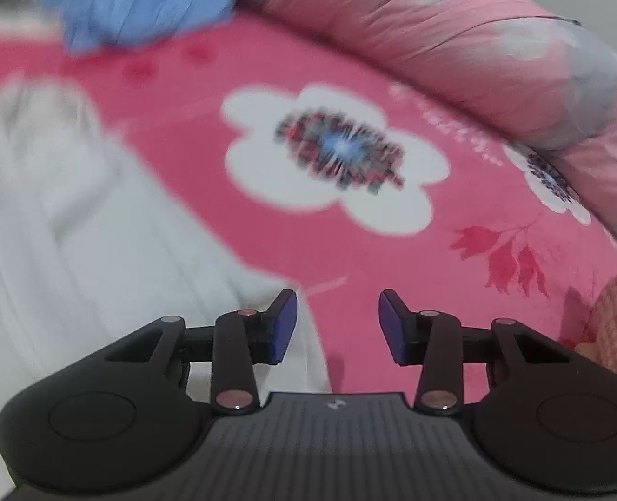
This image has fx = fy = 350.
between the rolled pink quilt at 447,45 and the crumpled blue garment at 135,17 which is further from camera
rolled pink quilt

Please compare the spot at pixel 414,37 and the pink flowered bedspread at 423,254 and say which is nearer to the camera.
pink flowered bedspread at 423,254

Please tell me the depth of the spot at pixel 498,83 as seen from the camera. In inches, please.
16.9

Is the spot at pixel 279,17 in excess of 8 inches from the lens?
yes

Find the distance between the spot at pixel 476,432 and the camera. In inches, please.
1.7

How far is the spot at pixel 152,66 from me, looking through this camera? In inches, please.
13.5

